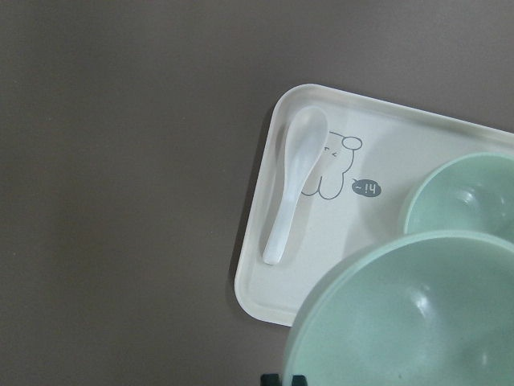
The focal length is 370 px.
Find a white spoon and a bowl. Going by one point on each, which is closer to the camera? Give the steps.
White spoon: at (307, 132), depth ≈ 33.4 cm
Bowl: at (414, 311), depth ≈ 20.0 cm
Compare the depths: 20.0 < 33.4
Answer: bowl
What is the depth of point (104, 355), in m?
0.352
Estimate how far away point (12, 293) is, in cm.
34.4
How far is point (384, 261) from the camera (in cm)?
18.9
